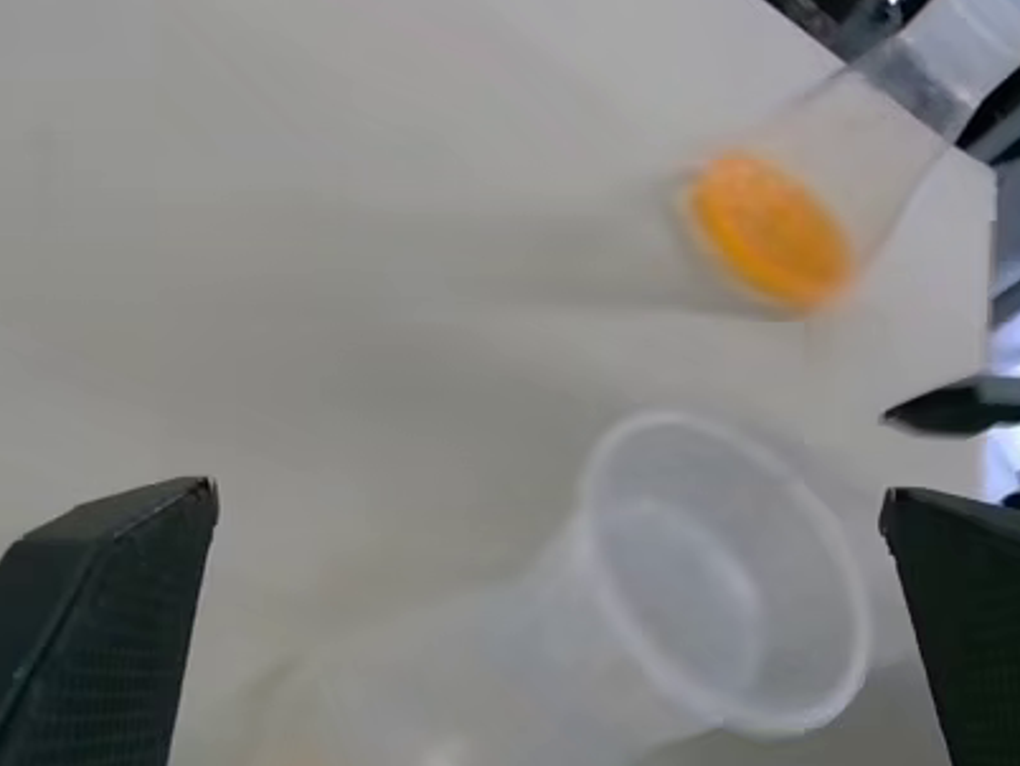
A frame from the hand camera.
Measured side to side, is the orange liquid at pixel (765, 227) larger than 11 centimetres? no
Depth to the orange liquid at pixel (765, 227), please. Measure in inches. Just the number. 18.3
